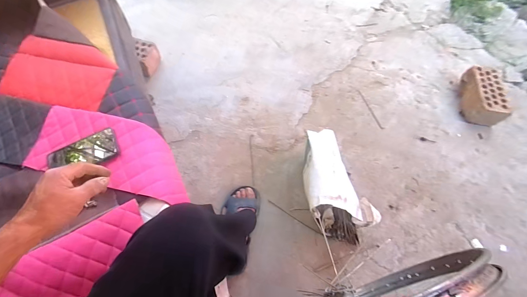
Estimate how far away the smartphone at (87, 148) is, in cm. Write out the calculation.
Edges: (48, 167), (116, 139)
True size across the view ≈ 16.5 cm
Apparent size = √((116 − 48)² + (167 − 139)²) = 74 px
Focal length ≈ 260 px
Distance = focal length × true size ÷ apparent size = 260 × 16.5 ÷ 74 = 58.0 cm
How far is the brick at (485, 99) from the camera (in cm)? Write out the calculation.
Edges: (485, 66), (485, 126)
True size across the view ≈ 23.3 cm
Apparent size = 126 − 66 = 60 px
Distance = focal length × true size ÷ apparent size = 260 × 23.3 ÷ 60 = 101.0 cm
